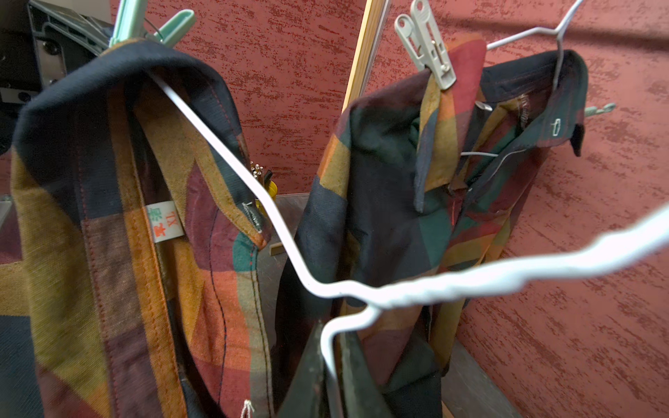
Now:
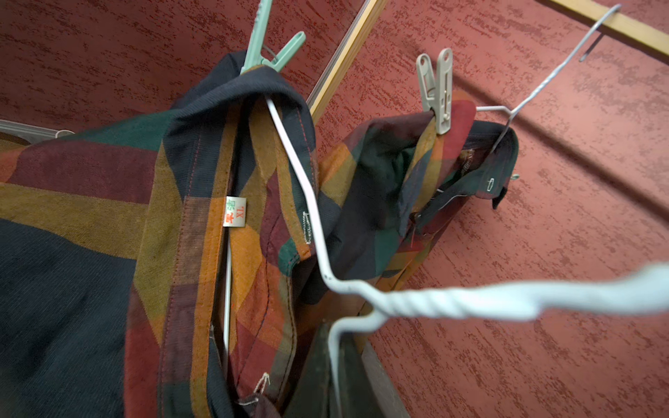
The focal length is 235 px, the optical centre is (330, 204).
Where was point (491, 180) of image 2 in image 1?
[557, 121]
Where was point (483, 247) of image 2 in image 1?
[589, 209]
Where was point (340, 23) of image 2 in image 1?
[356, 30]
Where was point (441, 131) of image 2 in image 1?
[445, 85]
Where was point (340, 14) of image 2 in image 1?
[354, 22]
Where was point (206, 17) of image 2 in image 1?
[242, 78]
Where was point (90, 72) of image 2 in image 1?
hidden
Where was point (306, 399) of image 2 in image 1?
on the gripper
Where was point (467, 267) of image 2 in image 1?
[571, 240]
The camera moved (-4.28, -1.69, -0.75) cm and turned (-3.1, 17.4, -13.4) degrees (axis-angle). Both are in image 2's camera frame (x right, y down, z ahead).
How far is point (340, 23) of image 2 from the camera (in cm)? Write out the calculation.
In image 1: (356, 30)
Lens distortion: small, but non-square pixels can throw off triangulation
Estimated depth ≈ 63.2 cm
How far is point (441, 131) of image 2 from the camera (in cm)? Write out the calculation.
In image 1: (445, 85)
Lens distortion: small, but non-square pixels can throw off triangulation
Estimated depth ≈ 18.9 cm
